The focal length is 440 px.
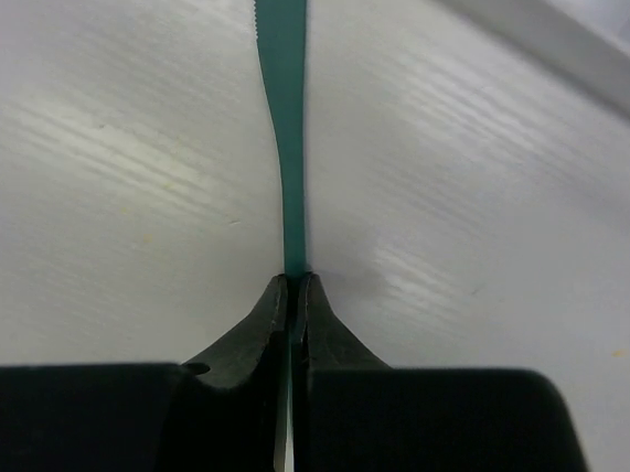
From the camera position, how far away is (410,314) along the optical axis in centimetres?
15.5

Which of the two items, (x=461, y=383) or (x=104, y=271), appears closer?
(x=461, y=383)

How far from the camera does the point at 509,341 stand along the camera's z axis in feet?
0.520

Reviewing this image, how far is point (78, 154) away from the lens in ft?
0.450

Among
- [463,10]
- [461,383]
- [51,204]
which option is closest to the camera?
[461,383]

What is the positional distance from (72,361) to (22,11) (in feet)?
0.395

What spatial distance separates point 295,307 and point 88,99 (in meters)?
0.089

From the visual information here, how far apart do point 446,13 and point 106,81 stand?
101mm

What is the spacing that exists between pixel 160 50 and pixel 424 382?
4.93 inches

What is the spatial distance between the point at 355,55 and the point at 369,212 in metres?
0.048

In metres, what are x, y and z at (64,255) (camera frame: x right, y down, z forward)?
(-0.087, 0.007, 0.150)

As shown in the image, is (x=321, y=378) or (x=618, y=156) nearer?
(x=321, y=378)

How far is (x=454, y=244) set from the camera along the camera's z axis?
0.477 ft

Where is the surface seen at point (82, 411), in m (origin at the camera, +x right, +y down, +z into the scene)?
(-0.017, 0.013, 0.032)

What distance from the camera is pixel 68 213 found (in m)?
0.144

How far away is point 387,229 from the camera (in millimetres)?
144

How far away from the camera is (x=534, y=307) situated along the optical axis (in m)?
0.153

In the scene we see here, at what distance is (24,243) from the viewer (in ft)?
0.486

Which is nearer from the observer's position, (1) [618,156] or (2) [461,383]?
(2) [461,383]

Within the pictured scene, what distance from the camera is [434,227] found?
144 mm

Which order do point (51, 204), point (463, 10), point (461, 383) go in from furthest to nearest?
point (51, 204) > point (463, 10) > point (461, 383)

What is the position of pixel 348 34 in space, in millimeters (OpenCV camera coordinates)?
(9, -58, 123)

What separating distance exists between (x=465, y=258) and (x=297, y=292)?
2.38 inches
